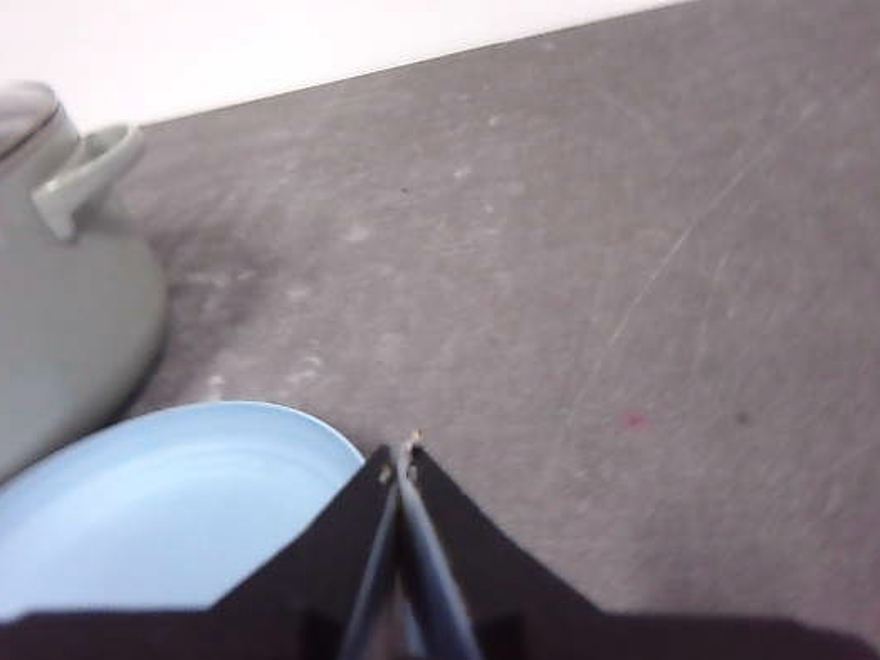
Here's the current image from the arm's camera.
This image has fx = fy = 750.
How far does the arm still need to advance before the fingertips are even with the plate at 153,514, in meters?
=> 0.147
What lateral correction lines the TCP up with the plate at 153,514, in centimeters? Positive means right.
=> -10.1
